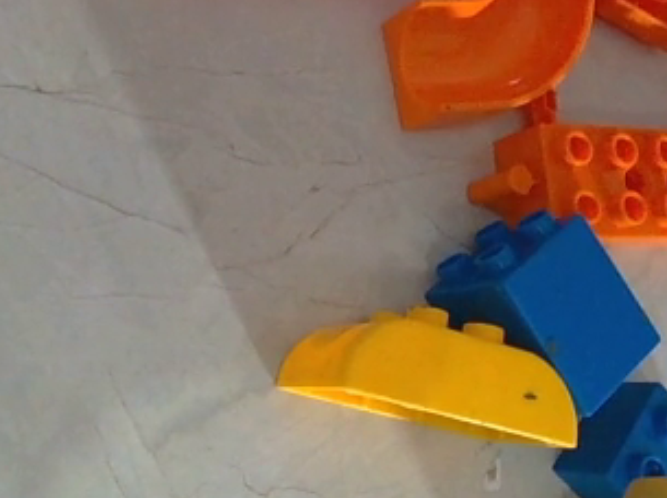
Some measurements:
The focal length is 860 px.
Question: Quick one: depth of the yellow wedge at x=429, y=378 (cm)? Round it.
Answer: 20 cm.

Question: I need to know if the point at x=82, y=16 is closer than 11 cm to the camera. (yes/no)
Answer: No.

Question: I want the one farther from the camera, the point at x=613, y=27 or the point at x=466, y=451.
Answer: The point at x=613, y=27.

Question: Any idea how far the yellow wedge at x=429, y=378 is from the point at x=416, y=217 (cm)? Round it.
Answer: 6 cm.

